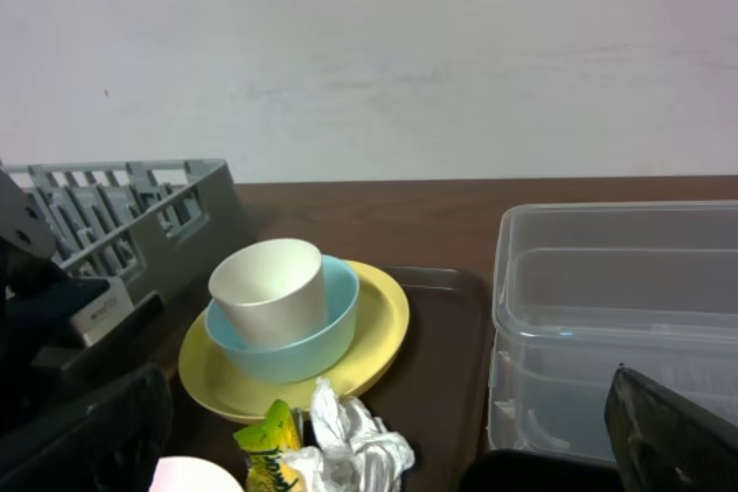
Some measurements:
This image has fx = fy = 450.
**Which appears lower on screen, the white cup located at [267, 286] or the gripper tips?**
The gripper tips.

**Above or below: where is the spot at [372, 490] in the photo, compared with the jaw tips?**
Below.

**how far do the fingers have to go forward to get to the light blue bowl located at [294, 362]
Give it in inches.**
6.7

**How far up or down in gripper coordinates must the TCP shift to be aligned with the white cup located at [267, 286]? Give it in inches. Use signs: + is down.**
3.5

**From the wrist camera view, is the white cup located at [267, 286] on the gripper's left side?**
Yep.

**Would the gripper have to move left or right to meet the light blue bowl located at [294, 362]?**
left

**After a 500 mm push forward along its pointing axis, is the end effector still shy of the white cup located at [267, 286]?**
Nope.

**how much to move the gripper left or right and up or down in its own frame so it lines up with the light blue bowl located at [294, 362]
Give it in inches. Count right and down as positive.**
(-2.4, 5.1)

